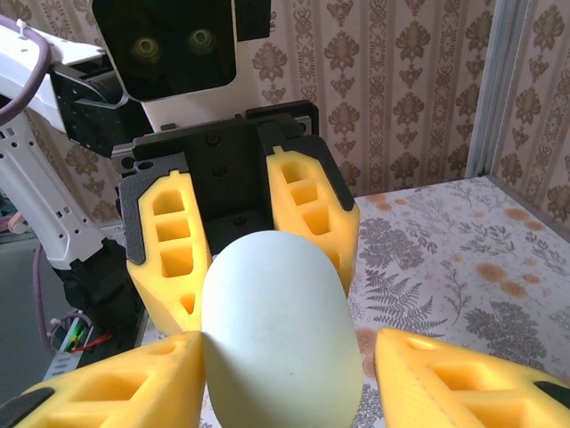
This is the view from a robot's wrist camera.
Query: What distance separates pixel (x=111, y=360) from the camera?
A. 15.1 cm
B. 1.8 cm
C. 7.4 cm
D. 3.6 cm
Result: C. 7.4 cm
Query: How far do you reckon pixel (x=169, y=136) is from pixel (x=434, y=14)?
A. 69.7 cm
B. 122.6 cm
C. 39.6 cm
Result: A. 69.7 cm
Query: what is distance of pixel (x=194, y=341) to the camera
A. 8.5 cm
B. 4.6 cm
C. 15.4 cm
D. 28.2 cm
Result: A. 8.5 cm
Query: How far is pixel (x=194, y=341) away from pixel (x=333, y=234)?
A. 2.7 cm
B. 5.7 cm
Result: B. 5.7 cm
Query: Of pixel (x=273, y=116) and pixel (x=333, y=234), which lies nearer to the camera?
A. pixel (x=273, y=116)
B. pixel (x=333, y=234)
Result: B. pixel (x=333, y=234)
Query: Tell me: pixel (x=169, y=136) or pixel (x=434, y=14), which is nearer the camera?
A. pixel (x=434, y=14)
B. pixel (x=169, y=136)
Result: B. pixel (x=169, y=136)
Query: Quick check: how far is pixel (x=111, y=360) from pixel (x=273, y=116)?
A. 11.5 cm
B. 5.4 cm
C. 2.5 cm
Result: A. 11.5 cm
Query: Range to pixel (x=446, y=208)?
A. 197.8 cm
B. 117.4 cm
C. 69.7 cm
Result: C. 69.7 cm
